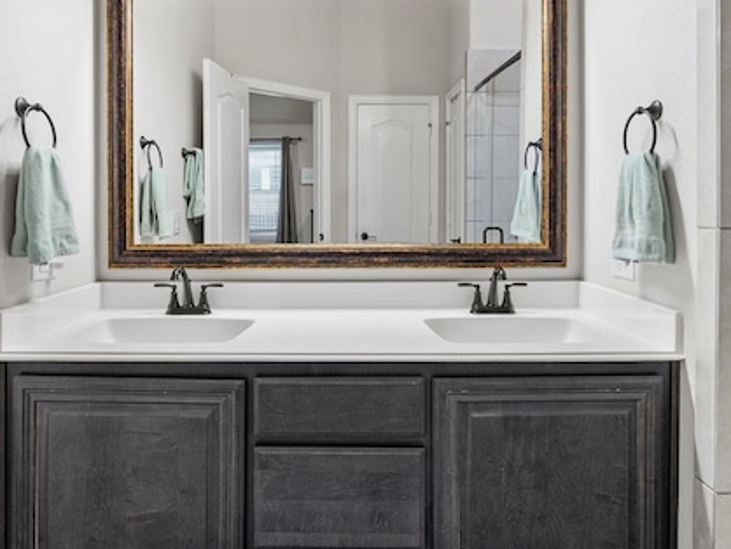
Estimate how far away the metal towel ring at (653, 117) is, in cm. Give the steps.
Edges: (659, 101), (625, 154)
Physical size ≈ 16.0 cm
Apparent size = √((659 − 625)² + (154 − 101)²) = 63 px
Focal length ≈ 640 px
Depth = focal length × physical size / apparent size = 640 × 16.0 / 63 = 162.5 cm
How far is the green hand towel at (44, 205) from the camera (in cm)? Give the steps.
Edges: (45, 148), (44, 264)
Physical size ≈ 28.5 cm
Apparent size = √((45 − 44)² + (264 − 148)²) = 116 px
Depth = focal length × physical size / apparent size = 640 × 28.5 / 116 = 157.2 cm
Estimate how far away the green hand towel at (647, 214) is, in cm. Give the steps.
Edges: (643, 151), (643, 262)
Physical size ≈ 27.0 cm
Apparent size = 262 − 151 = 111 px
Depth = focal length × physical size / apparent size = 640 × 27.0 / 111 = 155.7 cm
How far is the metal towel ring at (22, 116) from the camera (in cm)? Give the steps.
Edges: (17, 97), (32, 146)
Physical size ≈ 13.0 cm
Apparent size = √((32 − 17)² + (146 − 97)²) = 51 px
Depth = focal length × physical size / apparent size = 640 × 13.0 / 51 = 163.1 cm
